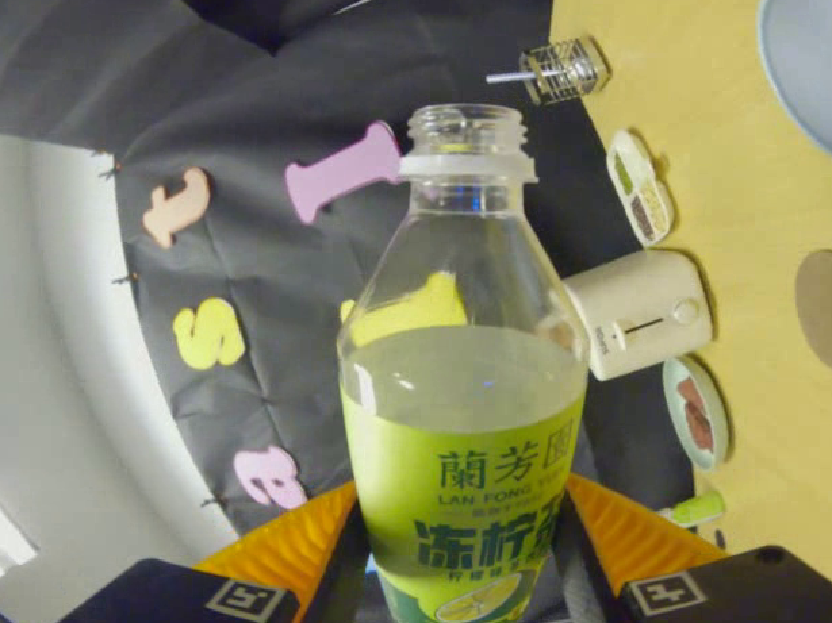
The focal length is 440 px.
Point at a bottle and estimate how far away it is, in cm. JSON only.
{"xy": [460, 337], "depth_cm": 8.9}
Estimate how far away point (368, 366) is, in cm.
9.1
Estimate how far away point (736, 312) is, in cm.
47.2
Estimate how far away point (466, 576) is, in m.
0.10
